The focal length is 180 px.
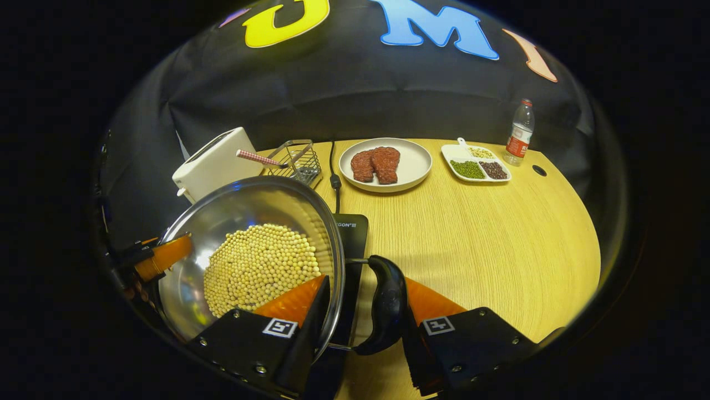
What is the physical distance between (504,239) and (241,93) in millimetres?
774

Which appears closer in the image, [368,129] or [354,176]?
[354,176]

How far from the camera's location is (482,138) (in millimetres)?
429

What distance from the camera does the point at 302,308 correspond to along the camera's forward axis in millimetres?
86

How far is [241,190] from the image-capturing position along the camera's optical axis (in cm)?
19.4

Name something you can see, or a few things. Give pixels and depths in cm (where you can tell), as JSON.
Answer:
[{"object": "power cord", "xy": [333, 175]}, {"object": "water bottle", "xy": [518, 133]}, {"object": "black induction cooktop", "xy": [351, 230], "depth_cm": 22.1}, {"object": "pot", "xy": [249, 211], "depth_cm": 20.9}]

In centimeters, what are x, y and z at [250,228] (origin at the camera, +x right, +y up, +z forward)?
(-14.6, -3.8, 21.3)

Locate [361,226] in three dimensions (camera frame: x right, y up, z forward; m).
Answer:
(0.007, -0.032, 0.224)

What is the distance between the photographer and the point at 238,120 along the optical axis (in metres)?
0.43

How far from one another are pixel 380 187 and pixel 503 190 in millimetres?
278

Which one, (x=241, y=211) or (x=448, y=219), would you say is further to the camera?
(x=448, y=219)

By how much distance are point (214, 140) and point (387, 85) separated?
492mm

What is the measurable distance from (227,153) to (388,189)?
1.180 feet

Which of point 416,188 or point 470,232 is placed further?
point 416,188

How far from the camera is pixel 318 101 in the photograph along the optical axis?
42.7cm

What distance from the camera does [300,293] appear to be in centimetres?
10.5

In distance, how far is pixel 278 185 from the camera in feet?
0.59

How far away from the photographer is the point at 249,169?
0.38m
